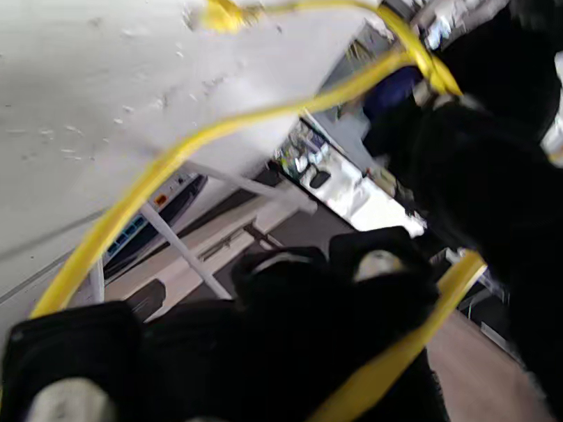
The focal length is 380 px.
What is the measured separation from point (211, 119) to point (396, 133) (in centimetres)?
30.7

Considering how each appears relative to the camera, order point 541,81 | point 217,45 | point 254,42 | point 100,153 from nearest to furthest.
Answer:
point 541,81 < point 100,153 < point 217,45 < point 254,42

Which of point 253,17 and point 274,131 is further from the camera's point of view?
point 274,131

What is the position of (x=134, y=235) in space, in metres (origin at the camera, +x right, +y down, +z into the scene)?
(-0.188, 0.032, 0.499)

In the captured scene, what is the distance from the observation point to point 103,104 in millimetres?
294

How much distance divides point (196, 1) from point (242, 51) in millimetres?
129

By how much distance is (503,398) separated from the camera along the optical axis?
38.36 inches

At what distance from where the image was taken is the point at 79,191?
0.352m

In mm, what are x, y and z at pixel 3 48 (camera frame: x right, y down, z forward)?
(-137, -80, 198)

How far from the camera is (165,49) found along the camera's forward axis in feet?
1.010

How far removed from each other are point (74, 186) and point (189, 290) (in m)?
0.426

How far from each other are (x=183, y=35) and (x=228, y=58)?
0.322ft

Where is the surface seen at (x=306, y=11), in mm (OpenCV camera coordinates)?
(33, -254, 493)

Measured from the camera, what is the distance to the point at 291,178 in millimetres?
1202

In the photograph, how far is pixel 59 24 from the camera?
214 mm

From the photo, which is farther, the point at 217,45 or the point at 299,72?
the point at 299,72

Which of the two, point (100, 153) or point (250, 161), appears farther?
point (250, 161)

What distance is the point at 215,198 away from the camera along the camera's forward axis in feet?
2.745

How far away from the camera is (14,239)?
322mm

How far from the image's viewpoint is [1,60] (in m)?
0.202

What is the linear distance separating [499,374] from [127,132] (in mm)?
1170

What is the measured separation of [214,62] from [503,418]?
1073 mm

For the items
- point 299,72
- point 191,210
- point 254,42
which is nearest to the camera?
point 254,42
